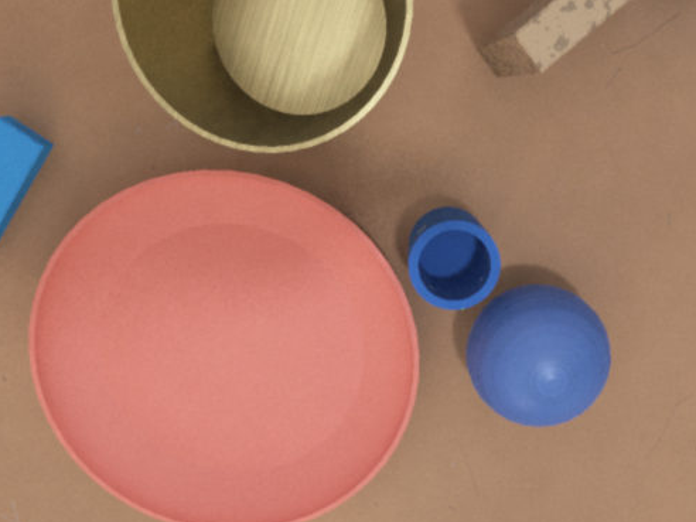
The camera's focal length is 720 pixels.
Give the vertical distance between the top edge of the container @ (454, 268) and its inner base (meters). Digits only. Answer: 0.029
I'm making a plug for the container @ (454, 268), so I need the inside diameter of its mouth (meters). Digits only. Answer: 0.027
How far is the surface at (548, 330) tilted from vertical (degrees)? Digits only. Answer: 51
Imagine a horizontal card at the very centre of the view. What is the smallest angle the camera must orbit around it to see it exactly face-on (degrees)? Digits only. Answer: 14
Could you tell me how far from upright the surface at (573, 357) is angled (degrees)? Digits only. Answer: 66
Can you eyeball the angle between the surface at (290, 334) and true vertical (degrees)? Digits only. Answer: 90
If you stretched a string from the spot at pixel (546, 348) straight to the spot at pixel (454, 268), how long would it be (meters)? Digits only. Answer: 0.058
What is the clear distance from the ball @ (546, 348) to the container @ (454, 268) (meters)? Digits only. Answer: 0.007
